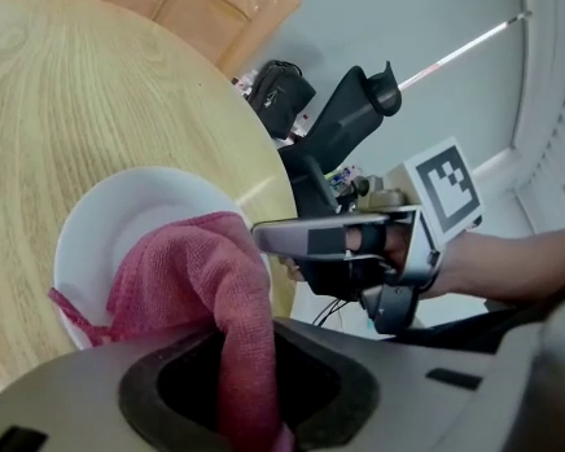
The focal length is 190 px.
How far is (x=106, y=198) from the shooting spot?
3.38 inches

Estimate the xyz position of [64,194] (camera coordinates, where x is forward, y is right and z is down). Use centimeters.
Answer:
(7.1, -12.9, -1.8)

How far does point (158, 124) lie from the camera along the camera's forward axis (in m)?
0.15

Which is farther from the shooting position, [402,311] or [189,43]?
[189,43]

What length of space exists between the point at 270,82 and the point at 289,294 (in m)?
1.04

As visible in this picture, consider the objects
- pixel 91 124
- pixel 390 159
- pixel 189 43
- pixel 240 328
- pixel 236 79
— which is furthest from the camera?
pixel 390 159

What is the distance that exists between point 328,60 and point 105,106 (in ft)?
4.01

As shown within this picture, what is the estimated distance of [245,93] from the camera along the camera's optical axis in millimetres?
929

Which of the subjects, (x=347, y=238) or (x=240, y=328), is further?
(x=347, y=238)

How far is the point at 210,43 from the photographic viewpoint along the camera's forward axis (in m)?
0.54

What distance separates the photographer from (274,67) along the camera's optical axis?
0.83 m

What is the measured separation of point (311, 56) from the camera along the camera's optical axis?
87.0 centimetres

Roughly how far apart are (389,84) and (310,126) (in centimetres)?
55.0

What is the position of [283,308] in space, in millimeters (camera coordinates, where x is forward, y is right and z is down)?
(193, 3, 84)

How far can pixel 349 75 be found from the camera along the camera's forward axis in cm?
70.6

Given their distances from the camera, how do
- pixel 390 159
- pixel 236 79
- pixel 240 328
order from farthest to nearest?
pixel 390 159 → pixel 236 79 → pixel 240 328

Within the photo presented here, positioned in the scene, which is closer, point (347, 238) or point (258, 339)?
point (258, 339)

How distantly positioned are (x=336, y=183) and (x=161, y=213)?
157.0 cm

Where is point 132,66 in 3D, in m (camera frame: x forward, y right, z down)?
(0.143, -0.164, -0.189)

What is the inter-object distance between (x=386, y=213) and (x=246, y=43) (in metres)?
0.85

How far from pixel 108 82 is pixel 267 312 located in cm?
24.0

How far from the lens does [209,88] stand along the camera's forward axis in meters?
0.26

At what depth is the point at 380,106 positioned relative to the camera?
91.5 centimetres
